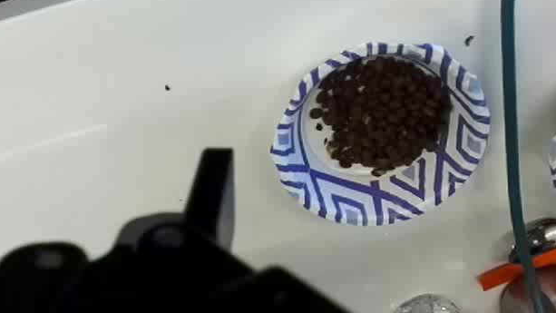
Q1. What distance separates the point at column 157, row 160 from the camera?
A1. 48.5 cm

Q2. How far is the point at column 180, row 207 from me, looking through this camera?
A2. 51.0 cm

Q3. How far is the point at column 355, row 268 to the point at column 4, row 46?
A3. 31.9 cm

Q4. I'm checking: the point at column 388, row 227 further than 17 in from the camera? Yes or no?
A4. Yes

